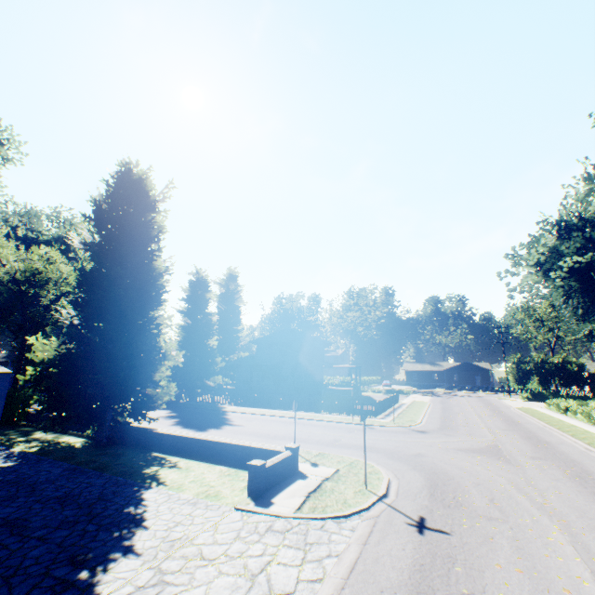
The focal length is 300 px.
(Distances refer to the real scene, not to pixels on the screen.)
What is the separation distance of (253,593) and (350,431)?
15217 millimetres

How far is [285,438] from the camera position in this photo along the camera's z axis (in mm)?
17219

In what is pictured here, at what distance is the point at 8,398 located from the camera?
19625 mm

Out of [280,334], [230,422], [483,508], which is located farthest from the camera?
[280,334]

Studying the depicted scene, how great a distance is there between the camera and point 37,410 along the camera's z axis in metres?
13.5

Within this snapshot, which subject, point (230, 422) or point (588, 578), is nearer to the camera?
point (588, 578)

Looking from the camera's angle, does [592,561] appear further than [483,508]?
No

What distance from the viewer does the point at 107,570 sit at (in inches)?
229

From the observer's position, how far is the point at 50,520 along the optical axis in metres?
7.64

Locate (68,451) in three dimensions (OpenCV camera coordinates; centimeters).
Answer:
(-1058, 710, 1373)

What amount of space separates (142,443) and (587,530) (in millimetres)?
16943

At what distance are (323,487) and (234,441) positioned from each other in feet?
15.2

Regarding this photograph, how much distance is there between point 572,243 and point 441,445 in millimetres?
14834

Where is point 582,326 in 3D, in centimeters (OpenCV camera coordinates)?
(2133, 219, 2227)

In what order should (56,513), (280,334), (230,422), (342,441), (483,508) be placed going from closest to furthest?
(56,513) → (483,508) → (342,441) → (230,422) → (280,334)

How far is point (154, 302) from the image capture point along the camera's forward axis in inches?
653

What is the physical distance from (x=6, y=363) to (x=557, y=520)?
105428 millimetres

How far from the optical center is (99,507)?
8391 mm

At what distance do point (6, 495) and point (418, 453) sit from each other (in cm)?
1585

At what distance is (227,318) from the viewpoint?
6238 centimetres

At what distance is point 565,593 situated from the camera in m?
5.42

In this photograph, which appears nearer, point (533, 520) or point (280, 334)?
point (533, 520)

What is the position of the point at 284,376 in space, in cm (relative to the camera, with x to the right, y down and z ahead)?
(-159, 937, 3506)
